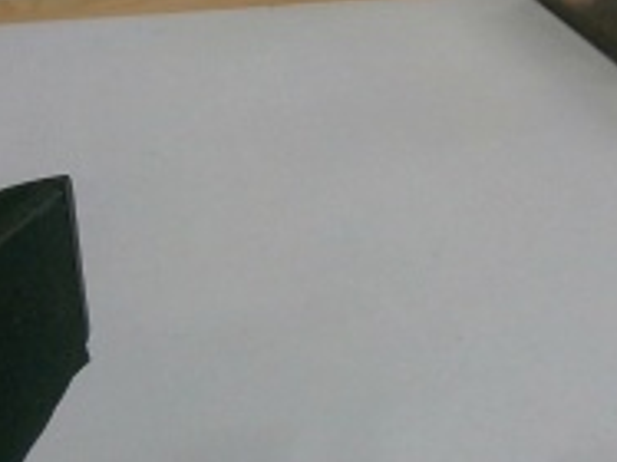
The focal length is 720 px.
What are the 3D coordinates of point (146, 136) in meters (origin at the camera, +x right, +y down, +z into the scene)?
(-0.069, -0.041, 0.312)

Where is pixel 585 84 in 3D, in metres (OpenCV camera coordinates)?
(0.143, -0.076, 0.354)

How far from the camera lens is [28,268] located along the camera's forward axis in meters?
0.077

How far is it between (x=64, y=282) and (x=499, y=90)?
0.302 m

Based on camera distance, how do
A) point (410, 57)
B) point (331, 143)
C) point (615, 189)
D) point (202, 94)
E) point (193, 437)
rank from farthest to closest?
point (410, 57)
point (202, 94)
point (331, 143)
point (615, 189)
point (193, 437)

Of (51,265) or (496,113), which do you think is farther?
(496,113)

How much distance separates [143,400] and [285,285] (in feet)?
0.197

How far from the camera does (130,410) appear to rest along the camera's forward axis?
206mm

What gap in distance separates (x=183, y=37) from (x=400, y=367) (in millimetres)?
244

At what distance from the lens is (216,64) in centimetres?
36.4

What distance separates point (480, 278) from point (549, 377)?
4.4 centimetres

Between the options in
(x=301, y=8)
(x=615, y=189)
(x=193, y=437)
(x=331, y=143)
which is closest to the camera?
(x=193, y=437)

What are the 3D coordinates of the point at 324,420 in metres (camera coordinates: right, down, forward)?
(0.005, 0.052, 0.203)

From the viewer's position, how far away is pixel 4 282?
0.073 meters

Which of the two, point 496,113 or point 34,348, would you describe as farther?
point 496,113

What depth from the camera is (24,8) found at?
1.514ft

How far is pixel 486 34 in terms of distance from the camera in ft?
1.303

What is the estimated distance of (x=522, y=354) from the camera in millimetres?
220

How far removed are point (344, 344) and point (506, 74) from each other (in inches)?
7.92

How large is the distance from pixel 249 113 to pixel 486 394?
0.176m

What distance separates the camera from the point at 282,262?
0.829 ft

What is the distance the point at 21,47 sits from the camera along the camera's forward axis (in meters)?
0.376

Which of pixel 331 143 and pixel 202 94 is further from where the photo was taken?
pixel 202 94
